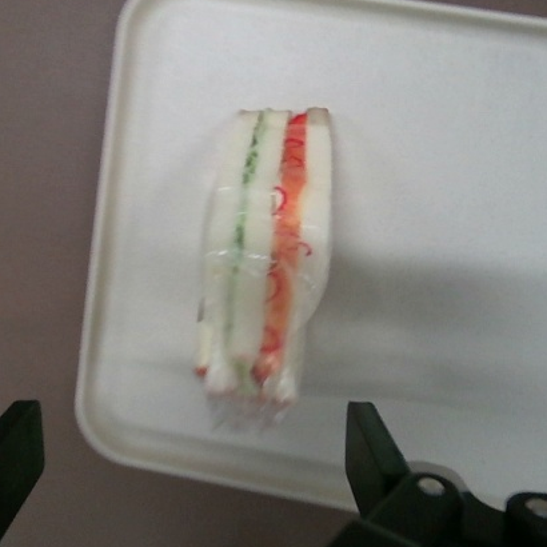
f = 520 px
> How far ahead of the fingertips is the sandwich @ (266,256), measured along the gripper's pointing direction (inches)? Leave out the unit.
2.0
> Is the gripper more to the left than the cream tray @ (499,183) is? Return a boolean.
True
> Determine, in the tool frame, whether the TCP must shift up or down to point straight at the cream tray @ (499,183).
up
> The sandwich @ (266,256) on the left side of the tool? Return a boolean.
False
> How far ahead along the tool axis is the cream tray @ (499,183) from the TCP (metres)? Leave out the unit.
0.108
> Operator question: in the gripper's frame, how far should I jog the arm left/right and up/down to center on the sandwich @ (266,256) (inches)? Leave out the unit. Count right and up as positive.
[0.9, 1.5]
